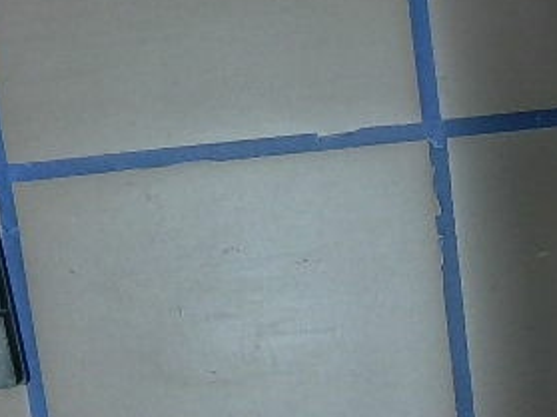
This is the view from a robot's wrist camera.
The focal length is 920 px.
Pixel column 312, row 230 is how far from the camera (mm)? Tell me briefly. The depth of pixel column 312, row 230 is 511 mm.
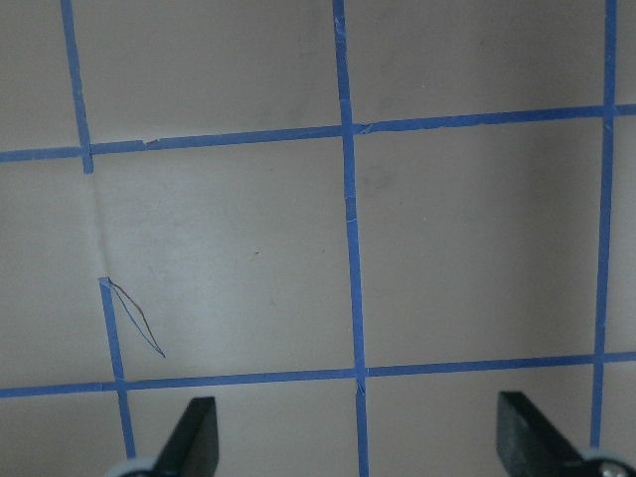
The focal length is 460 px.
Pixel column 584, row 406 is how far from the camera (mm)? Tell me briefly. The depth of pixel column 584, row 406 is 470 mm.
